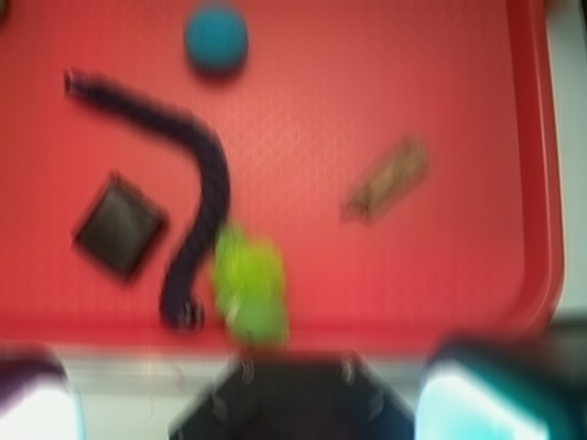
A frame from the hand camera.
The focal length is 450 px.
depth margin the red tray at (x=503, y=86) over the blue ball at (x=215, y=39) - 0.044 m
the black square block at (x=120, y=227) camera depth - 0.262 m
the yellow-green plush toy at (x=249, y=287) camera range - 0.252 m
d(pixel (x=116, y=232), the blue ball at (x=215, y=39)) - 0.133 m
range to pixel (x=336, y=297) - 0.287 m
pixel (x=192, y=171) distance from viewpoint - 0.283 m
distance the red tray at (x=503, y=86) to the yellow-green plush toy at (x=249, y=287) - 0.218 m
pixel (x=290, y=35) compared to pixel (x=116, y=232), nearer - pixel (x=116, y=232)
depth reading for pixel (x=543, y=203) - 0.294 m
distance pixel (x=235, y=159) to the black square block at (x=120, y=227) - 0.084 m
